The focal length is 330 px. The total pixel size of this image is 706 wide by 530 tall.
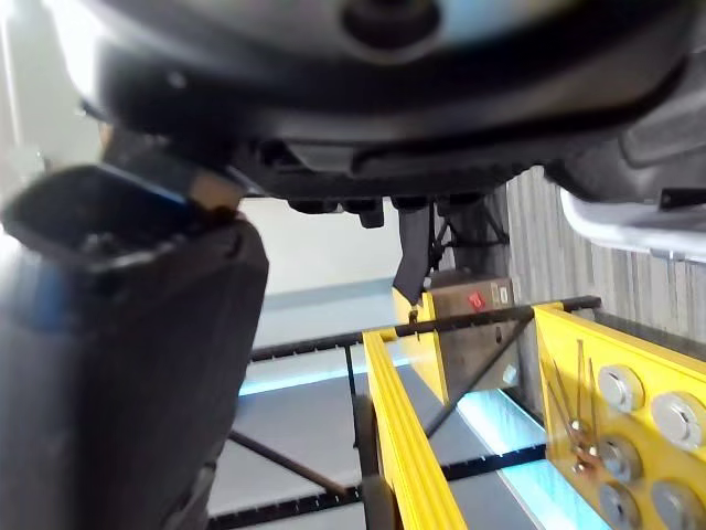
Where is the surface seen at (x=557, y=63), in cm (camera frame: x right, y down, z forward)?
(2.6, -2.8, 4.4)

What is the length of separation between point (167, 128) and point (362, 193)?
3.6 centimetres

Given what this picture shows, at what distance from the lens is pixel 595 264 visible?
1002 millimetres

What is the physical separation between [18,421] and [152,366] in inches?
0.62

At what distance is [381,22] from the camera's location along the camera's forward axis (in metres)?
0.039

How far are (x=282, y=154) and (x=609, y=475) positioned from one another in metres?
0.986

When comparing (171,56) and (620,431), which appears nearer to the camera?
(171,56)

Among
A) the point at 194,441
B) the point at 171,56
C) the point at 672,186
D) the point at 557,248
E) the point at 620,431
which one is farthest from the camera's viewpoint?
the point at 557,248

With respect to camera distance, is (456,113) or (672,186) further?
(672,186)

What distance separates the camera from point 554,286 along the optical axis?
1.213m

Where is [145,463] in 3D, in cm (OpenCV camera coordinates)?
(-3.5, 3.0, 5.1)

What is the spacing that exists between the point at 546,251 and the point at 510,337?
1.409ft

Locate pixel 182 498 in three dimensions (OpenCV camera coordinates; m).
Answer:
(-0.035, 0.044, 0.064)

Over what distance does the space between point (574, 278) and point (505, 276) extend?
458 mm

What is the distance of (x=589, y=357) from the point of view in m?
0.775

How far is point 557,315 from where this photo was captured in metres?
0.902

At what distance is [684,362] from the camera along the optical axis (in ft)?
1.989

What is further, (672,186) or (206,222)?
(672,186)

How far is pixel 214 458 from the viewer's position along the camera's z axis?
73 millimetres

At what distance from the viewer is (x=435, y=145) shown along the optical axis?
53mm

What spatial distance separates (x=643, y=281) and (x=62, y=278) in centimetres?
110.2

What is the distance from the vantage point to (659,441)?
1.970 ft

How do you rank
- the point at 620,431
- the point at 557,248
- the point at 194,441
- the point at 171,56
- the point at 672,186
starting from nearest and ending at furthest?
the point at 171,56
the point at 194,441
the point at 672,186
the point at 620,431
the point at 557,248
